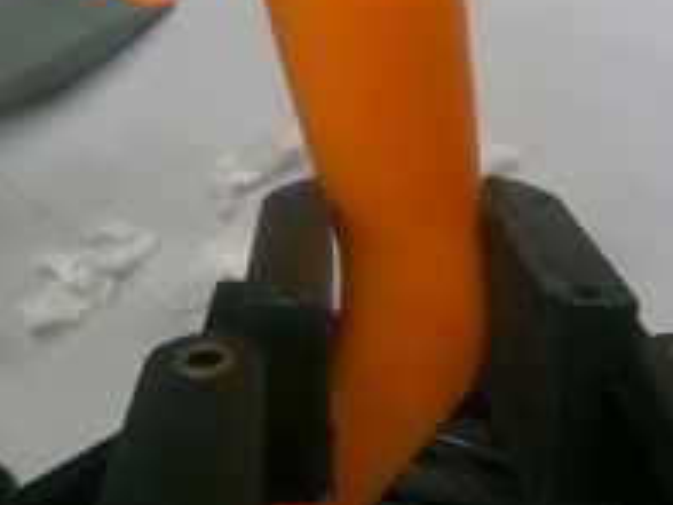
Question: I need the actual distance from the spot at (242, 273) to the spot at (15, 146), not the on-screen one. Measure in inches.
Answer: I get 7.4 in.

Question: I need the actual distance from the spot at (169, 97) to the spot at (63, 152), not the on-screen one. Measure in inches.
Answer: I get 2.5 in.

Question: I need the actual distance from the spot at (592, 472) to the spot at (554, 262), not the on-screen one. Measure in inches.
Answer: I get 0.9 in.

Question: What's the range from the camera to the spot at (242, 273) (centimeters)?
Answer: 30.3 cm or so.

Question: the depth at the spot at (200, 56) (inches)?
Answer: I'd estimate 15.5 in.

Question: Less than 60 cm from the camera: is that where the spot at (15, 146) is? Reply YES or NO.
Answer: YES

